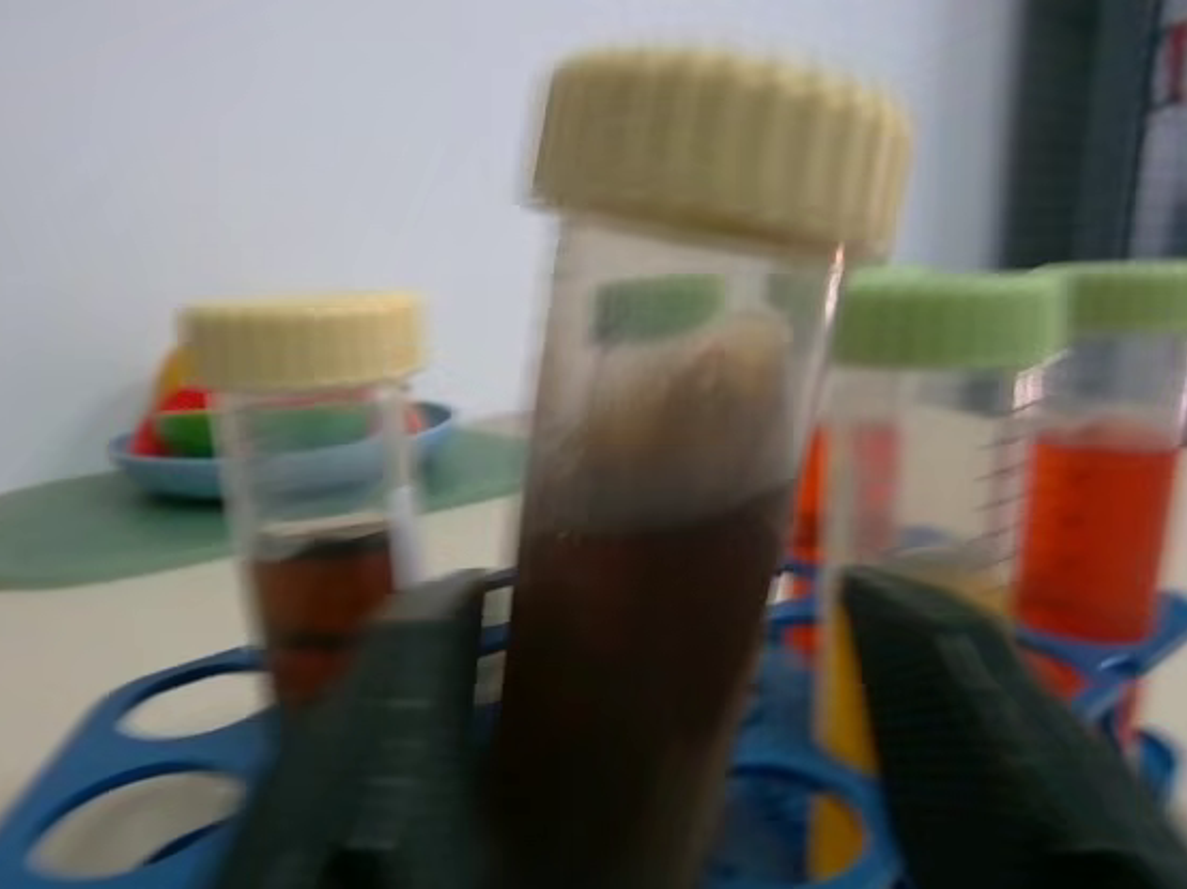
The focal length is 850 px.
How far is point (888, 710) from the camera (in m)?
0.085
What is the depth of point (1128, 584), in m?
0.173
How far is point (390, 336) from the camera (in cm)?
12.5
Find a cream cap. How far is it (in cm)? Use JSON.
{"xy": [343, 340], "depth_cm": 12.0}
